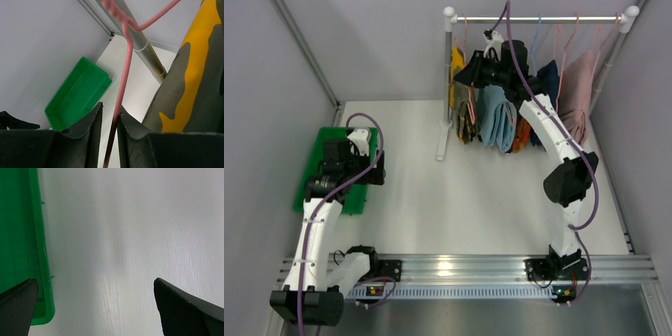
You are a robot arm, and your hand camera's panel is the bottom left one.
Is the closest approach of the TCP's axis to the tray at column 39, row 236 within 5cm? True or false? False.
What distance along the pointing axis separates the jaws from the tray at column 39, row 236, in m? The tray at column 39, row 236: 0.135m.
